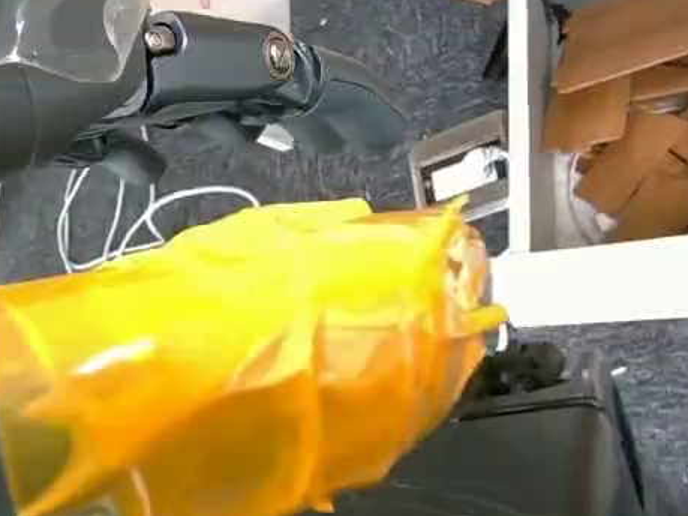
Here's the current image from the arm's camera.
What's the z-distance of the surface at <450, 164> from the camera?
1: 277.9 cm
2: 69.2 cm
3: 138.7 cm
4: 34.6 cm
2

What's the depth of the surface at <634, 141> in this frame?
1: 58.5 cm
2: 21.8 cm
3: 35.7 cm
1

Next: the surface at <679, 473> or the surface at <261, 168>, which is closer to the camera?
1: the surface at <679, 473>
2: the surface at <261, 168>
1

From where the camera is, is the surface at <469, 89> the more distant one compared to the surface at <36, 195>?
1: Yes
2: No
2

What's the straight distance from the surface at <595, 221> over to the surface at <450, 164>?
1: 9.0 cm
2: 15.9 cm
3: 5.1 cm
2

